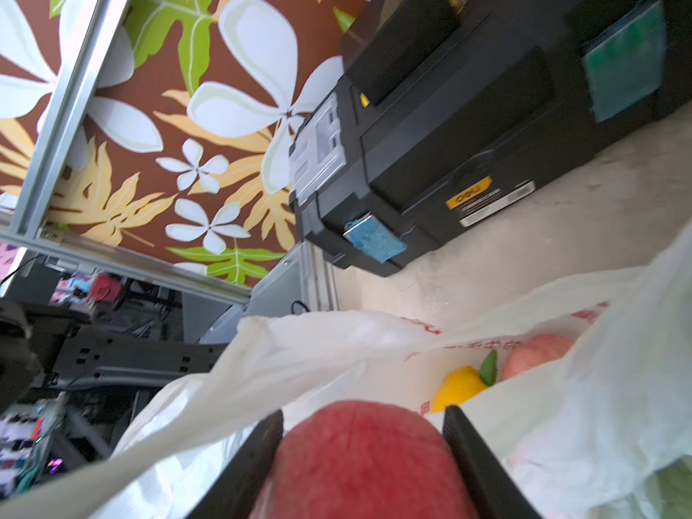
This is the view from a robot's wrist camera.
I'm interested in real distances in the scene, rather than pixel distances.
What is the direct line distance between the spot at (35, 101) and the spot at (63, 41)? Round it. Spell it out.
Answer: Four inches.
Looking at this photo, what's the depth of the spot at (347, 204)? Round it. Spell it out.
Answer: Twelve inches.
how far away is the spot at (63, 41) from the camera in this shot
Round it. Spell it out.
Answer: Fourteen inches.
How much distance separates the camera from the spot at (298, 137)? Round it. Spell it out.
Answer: Sixteen inches.
